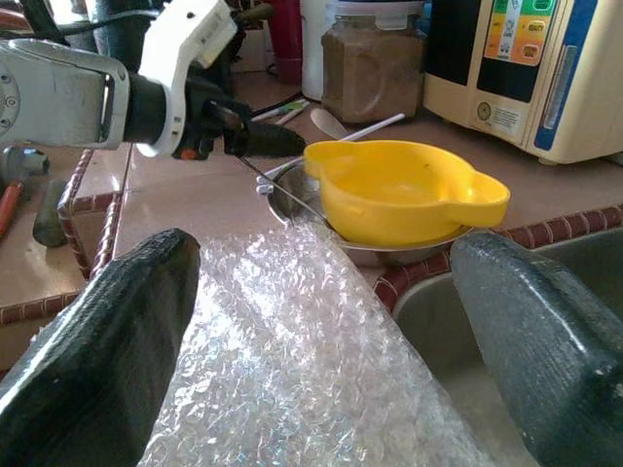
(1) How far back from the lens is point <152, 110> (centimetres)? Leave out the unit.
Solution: 26.5
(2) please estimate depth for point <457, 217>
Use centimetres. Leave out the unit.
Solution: 23.9
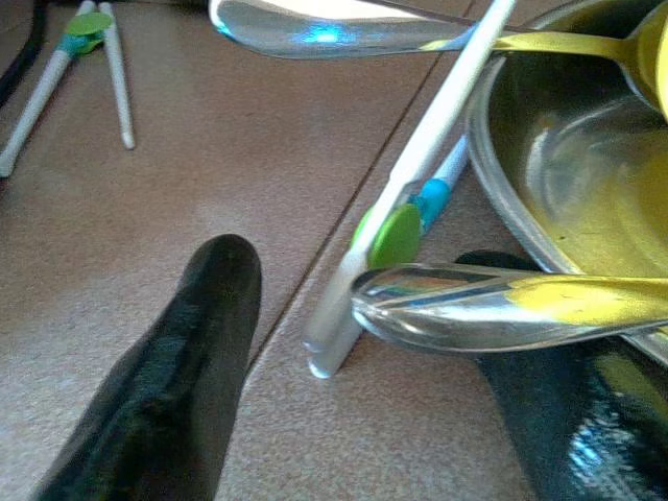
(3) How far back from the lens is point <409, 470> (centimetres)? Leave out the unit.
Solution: 9.3
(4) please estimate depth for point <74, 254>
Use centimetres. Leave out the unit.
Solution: 14.8
